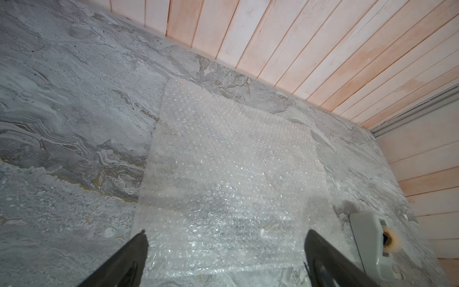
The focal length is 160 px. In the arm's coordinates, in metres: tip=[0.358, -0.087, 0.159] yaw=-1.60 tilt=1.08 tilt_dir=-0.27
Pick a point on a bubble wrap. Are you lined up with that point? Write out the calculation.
Bubble wrap: at (233, 177)
Spot straight below the gripper: (179, 246)
Error right in the picture ≈ 0.078 m
Error up in the picture ≈ 0.098 m
Picture right, in the arm's axes = (cos(yaw), sin(yaw)) = (cos(-1.60), sin(-1.60)) = (-0.029, -1.000)
Picture up, in the arm's axes = (-sin(yaw), cos(yaw)) = (1.000, -0.029)
Move = error right × picture right + error up × picture up = 0.078 × (-0.029, -1.000) + 0.098 × (1.000, -0.029) = (0.096, -0.081) m
Goal = tip + move = (0.358, -0.087) + (0.096, -0.081) = (0.454, -0.168) m
Length of the move = √(0.096² + (-0.081)²) = 0.126 m
Lined up (within 0.02 m)? 0.126 ≥ 0.02, so no
